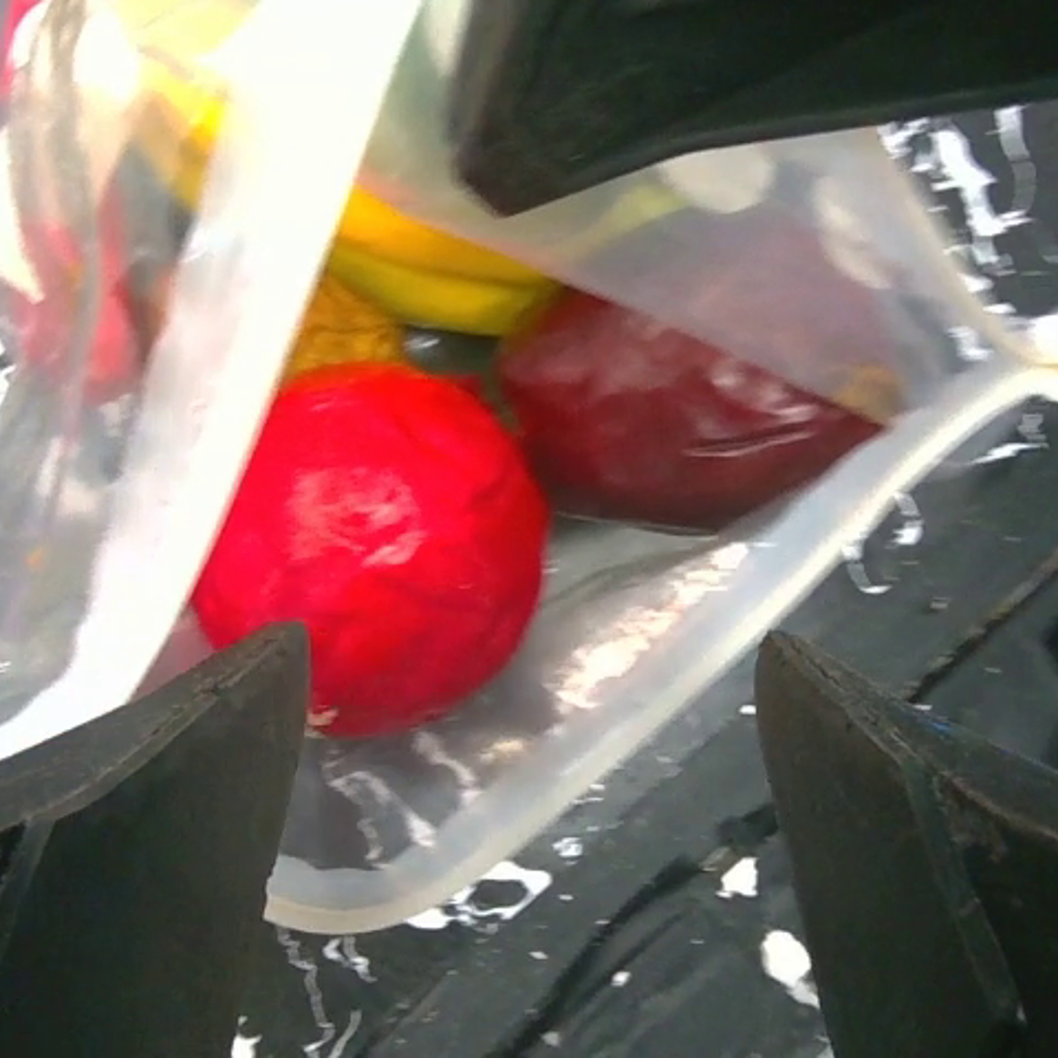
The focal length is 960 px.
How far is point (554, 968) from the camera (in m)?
0.29
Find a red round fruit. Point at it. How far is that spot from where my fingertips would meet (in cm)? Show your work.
Where the fingertips would meet: at (527, 652), depth ≈ 14.9 cm
Red round fruit: at (382, 541), depth ≈ 17.0 cm
Ahead = object depth − fingertip depth = 17.0 − 14.9 = 2.1 cm
Right of the fingertips ≈ -2.6 cm
Down from the fingertips ≈ -1.7 cm
Straight-line distance = √(ahead² + right² + down²) = √(2.1² + (-2.6)² + (-1.7)²) = 3.7 cm
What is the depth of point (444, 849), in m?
0.28
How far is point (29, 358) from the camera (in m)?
0.26
